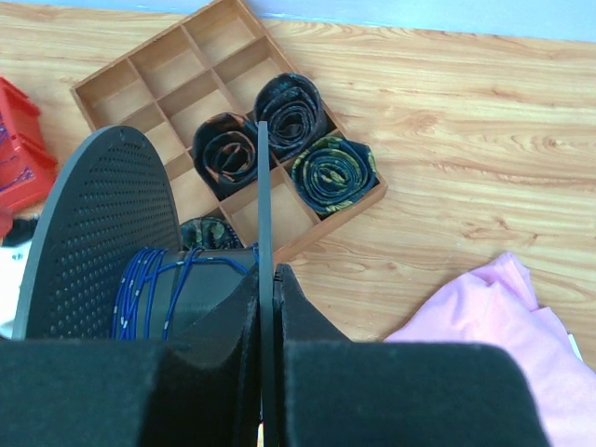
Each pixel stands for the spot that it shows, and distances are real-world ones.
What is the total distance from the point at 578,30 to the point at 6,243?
2.161 feet

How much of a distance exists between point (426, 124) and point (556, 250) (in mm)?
214

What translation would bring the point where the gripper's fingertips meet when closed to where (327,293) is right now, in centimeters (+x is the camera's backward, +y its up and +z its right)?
(-32.5, -6.4, 4.4)

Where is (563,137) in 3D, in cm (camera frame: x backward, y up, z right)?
(-49.8, 10.7, 32.9)

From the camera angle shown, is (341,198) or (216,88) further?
(216,88)

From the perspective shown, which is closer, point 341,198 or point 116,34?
point 341,198

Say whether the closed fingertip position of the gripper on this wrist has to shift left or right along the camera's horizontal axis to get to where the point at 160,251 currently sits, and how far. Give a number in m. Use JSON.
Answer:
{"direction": "left", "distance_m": 0.050}

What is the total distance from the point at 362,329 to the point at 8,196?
468mm

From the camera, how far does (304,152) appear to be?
0.458 m

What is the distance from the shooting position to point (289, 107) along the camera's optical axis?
495mm

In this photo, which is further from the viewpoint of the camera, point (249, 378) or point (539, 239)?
point (539, 239)

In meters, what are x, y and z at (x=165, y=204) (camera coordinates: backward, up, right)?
(-0.200, 0.010, -0.067)

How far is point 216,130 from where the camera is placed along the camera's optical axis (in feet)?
1.530

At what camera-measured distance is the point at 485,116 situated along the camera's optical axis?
1.683ft

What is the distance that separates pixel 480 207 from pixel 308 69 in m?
0.290

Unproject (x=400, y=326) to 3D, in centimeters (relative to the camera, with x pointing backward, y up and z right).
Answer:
(-45.8, -11.7, 11.7)

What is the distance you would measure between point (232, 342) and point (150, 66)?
574mm

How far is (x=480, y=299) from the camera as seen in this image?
1.391ft

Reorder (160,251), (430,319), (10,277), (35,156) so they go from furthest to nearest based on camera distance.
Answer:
(35,156) → (430,319) → (10,277) → (160,251)

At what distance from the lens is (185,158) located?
0.495 metres

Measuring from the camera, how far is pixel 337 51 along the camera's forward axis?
0.555 meters

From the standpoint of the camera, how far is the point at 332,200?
450 mm

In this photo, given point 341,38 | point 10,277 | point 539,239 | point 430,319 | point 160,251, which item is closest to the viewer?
point 160,251

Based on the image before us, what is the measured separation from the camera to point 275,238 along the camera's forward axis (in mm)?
491

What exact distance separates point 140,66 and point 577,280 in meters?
0.612

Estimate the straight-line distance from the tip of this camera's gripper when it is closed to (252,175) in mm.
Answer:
307

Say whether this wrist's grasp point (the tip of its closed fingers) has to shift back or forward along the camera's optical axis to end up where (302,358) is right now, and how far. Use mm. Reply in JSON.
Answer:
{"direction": "back", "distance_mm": 116}
